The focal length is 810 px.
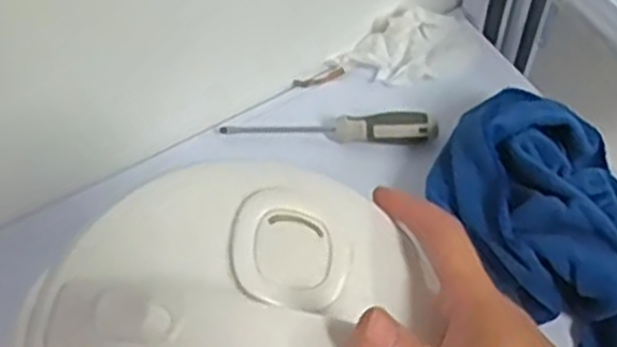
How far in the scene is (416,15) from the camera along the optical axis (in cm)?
73.8

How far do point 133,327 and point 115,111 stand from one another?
44.5cm

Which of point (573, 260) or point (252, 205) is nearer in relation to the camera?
point (252, 205)

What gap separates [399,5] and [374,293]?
1.418 feet

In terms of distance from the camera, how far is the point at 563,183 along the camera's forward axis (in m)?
0.596

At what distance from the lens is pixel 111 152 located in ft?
2.416

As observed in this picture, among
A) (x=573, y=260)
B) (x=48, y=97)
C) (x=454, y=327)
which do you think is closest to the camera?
(x=454, y=327)

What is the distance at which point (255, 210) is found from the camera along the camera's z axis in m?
0.379

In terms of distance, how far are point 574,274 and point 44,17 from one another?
18.67 inches

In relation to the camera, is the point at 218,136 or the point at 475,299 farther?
the point at 218,136

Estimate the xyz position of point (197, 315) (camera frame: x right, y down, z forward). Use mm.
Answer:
(-44, 56, 319)

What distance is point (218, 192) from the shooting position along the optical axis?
381 millimetres

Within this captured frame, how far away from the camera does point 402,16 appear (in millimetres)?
736

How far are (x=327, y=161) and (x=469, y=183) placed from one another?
14.3 cm

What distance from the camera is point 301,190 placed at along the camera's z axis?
39.5 cm

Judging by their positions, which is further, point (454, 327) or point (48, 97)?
point (48, 97)

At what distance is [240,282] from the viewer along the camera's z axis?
0.362m

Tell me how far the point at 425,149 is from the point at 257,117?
0.512ft

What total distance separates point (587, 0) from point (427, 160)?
7.40 inches

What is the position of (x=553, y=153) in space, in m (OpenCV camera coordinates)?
(0.187, -0.016, 0.611)

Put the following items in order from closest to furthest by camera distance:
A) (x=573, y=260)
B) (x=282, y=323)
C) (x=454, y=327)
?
1. (x=282, y=323)
2. (x=454, y=327)
3. (x=573, y=260)

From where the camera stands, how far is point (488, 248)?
58.5cm

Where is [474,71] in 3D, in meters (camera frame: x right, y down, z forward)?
(0.153, -0.094, 0.743)
